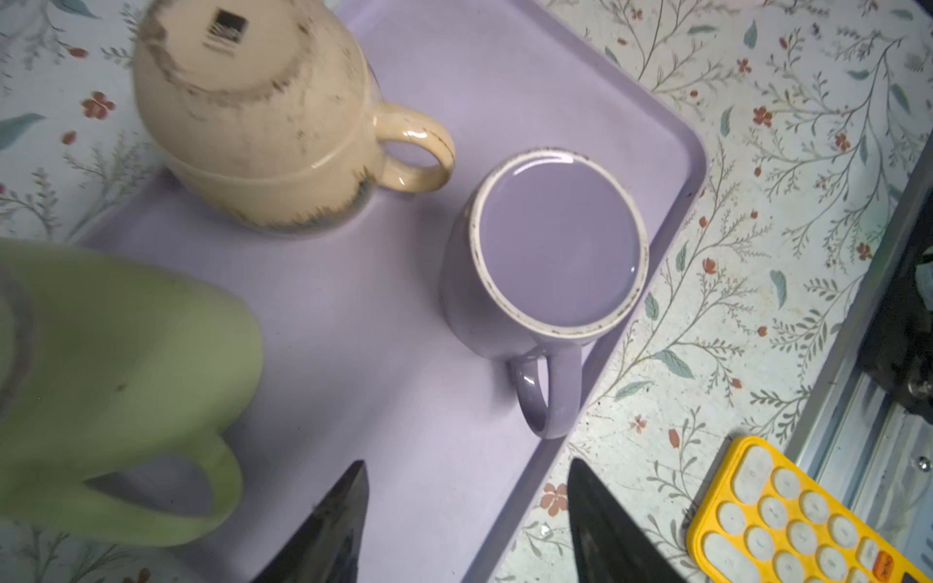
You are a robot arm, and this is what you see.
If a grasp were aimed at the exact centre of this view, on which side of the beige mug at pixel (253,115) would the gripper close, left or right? right
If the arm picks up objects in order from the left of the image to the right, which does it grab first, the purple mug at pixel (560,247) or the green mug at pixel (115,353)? the green mug
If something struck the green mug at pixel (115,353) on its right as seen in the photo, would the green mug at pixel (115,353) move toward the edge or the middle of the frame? the edge
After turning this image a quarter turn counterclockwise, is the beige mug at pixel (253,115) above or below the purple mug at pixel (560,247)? below
